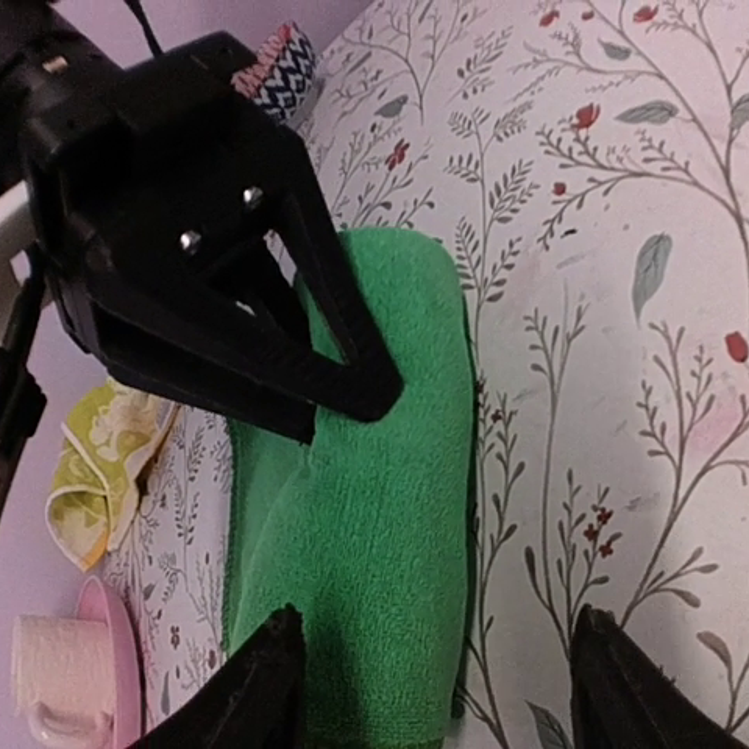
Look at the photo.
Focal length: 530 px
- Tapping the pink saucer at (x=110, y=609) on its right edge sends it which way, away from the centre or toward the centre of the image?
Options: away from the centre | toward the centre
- away from the centre
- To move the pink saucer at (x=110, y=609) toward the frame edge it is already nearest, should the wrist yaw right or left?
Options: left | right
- right
